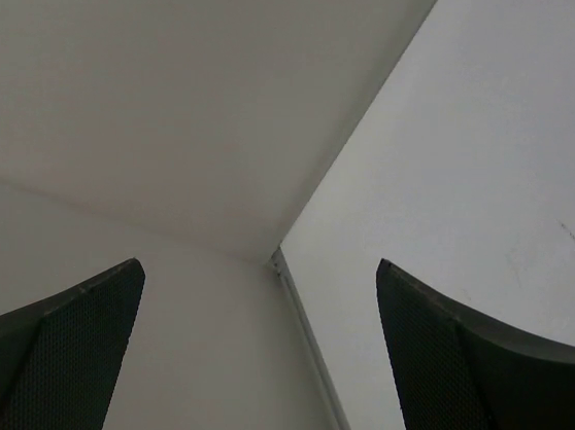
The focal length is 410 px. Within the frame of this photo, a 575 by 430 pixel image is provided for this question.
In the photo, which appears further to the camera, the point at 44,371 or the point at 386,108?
the point at 386,108

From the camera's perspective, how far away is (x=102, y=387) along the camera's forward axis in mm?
111

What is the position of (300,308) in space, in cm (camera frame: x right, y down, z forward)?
(2.0, 15.1, 65.4)

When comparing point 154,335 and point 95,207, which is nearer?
point 154,335

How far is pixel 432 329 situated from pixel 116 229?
643mm

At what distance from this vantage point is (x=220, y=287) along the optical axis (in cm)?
67.7

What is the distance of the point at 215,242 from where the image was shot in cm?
76.3

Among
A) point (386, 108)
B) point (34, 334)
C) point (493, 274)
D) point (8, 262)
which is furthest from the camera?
point (386, 108)

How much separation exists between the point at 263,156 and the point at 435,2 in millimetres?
359

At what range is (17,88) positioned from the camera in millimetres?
542

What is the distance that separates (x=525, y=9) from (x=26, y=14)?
600 millimetres

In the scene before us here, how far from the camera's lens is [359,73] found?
668 millimetres

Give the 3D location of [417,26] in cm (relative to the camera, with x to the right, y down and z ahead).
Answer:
(20.5, -29.8, 64.6)

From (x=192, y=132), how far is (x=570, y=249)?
51.7 centimetres

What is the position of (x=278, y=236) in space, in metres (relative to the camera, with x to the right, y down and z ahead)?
(-0.018, 0.041, 0.789)

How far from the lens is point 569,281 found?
326 millimetres

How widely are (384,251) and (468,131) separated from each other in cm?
17.4

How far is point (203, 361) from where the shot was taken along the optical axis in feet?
1.717

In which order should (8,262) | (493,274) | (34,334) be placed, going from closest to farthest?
1. (34,334)
2. (493,274)
3. (8,262)

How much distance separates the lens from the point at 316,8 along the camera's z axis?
1.968 ft

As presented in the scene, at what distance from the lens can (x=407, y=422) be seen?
0.373 ft

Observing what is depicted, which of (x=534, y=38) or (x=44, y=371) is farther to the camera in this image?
(x=534, y=38)

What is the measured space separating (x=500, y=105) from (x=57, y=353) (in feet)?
1.571
